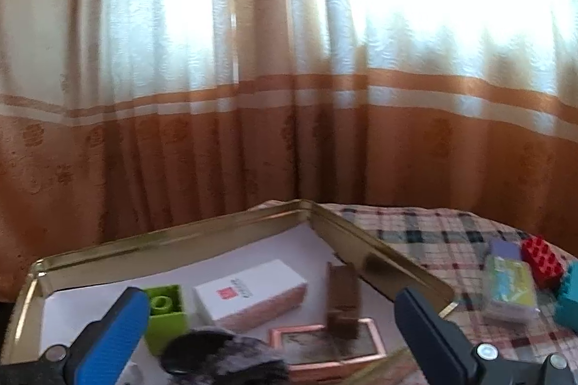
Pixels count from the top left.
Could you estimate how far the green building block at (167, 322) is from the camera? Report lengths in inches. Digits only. 6.5
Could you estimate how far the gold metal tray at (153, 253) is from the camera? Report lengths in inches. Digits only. 10.2
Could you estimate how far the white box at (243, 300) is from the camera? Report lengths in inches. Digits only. 7.9
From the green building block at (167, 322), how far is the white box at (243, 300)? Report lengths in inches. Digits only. 2.2
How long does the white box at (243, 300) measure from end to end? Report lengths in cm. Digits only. 8.1
